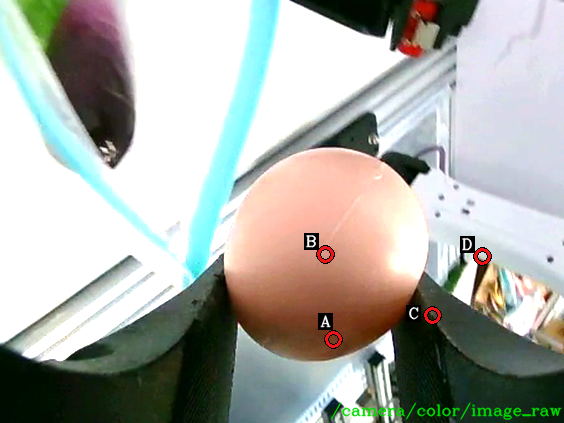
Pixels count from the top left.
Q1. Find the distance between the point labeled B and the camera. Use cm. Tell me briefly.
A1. It's 11.4 cm away.

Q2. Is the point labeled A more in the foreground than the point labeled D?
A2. Yes.

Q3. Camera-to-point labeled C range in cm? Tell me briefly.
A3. Around 10.4 cm.

